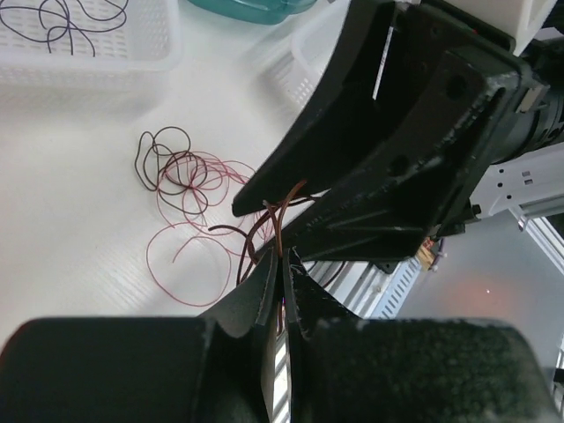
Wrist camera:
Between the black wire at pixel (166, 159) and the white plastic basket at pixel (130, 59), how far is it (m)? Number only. 0.143
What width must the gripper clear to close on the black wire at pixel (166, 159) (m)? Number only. 0.082
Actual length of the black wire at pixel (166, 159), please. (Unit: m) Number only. 0.126
